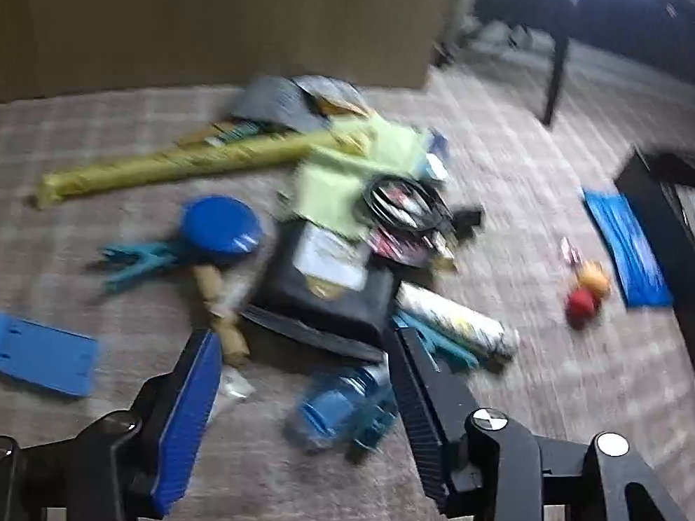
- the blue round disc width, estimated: 0.049 m.
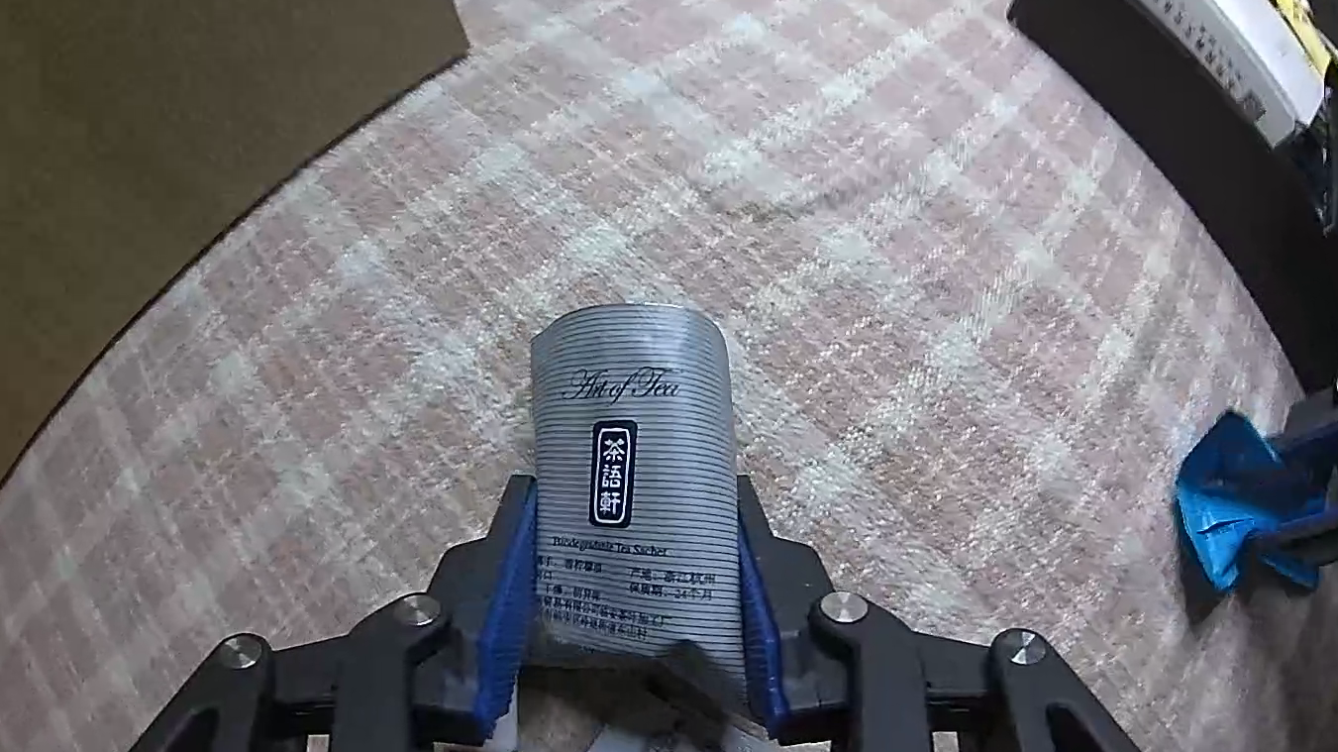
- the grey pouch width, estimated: 0.035 m.
